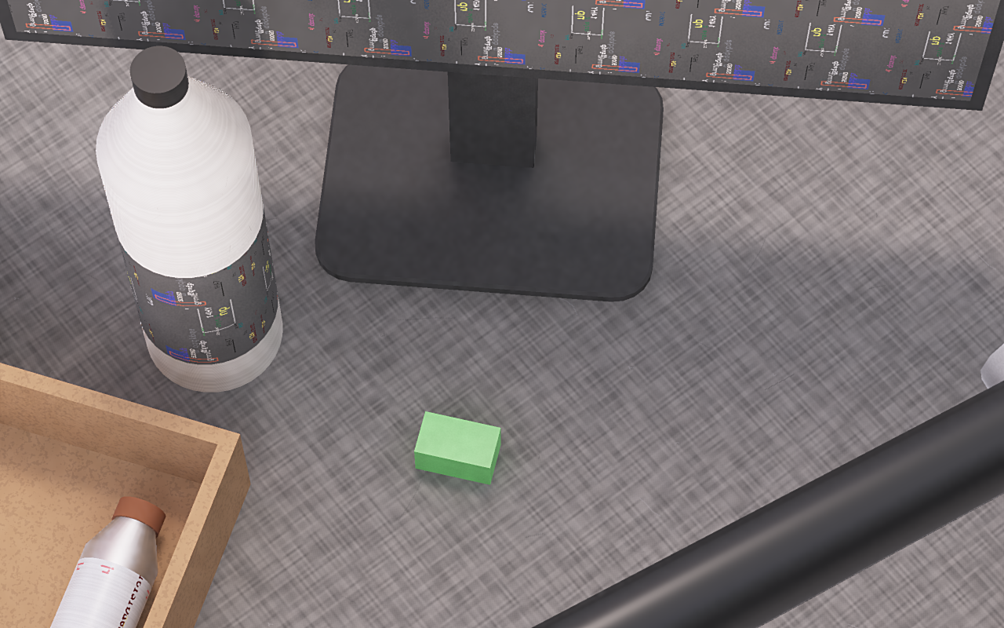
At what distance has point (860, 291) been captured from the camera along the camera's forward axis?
5.587ft

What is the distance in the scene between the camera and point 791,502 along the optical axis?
3.434ft

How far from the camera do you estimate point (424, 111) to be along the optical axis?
5.753ft

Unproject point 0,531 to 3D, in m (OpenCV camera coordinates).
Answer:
(-0.309, 0.134, 1.624)

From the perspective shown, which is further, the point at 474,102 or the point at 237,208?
the point at 474,102

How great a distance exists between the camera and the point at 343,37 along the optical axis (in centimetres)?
159.4

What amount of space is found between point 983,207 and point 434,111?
36.7 centimetres

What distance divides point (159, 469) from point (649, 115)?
1.320 feet

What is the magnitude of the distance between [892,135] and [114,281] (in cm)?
52.3

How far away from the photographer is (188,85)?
1.43 m

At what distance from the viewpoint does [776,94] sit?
1.61 metres

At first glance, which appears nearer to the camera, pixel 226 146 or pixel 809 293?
pixel 226 146

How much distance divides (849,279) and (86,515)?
1.674ft

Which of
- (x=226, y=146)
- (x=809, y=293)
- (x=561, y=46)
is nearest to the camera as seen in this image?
(x=226, y=146)

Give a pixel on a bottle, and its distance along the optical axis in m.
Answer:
[190,225], 1.479 m

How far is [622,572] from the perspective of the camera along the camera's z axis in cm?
161.5

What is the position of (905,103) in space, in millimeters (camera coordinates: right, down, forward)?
(246, -129, 1607)

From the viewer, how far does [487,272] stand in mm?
1698
